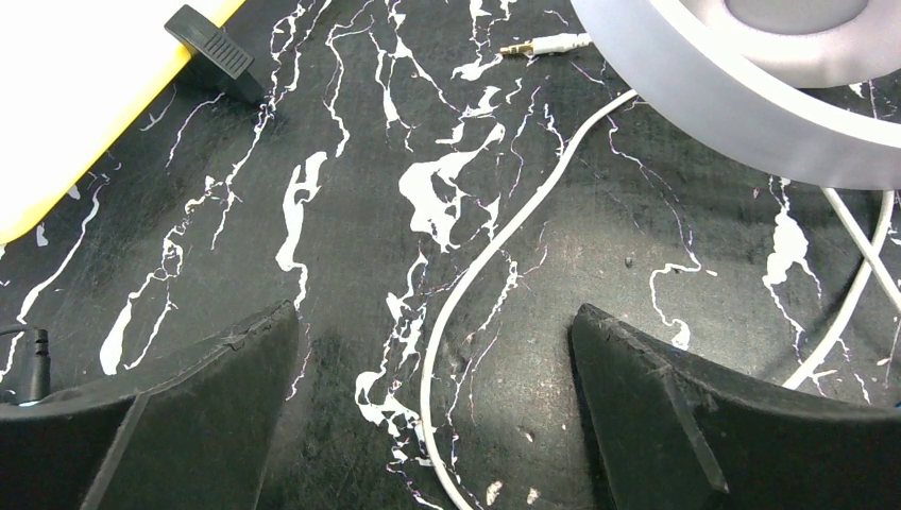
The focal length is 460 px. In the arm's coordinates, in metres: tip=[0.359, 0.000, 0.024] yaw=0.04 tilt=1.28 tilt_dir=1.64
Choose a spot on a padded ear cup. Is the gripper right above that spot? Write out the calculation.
Padded ear cup: pixel (823, 43)
Going straight down, the gripper lands at: (438, 322)
Error right in the picture ≈ 0.129 m
Error up in the picture ≈ 0.081 m
Picture right, in the arm's axes = (cos(yaw), sin(yaw)) = (cos(0.04), sin(0.04)) = (0.999, 0.040)
Picture up, in the arm's axes = (-sin(yaw), cos(yaw)) = (-0.040, 0.999)
Move = error right * picture right + error up * picture up = 0.129 * (0.999, 0.040) + 0.081 * (-0.040, 0.999) = (0.126, 0.086) m
Goal = tip + move = (0.359, 0.000) + (0.126, 0.086) = (0.485, 0.086) m
Distance to move = sqrt(0.126^2 + 0.086^2) = 0.153 m
Lined up (within 0.02 m)? 0.153 >= 0.02, so no
